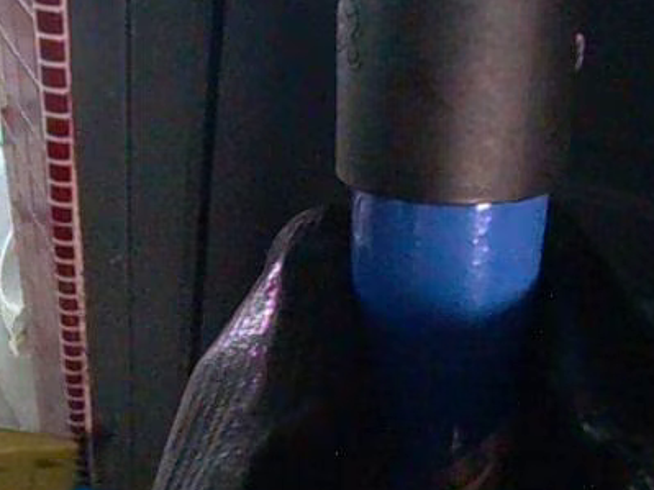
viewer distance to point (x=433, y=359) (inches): 2.7
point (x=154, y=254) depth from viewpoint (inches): 23.0
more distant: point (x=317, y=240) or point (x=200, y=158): point (x=200, y=158)
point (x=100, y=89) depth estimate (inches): 18.0
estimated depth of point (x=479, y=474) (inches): 3.0
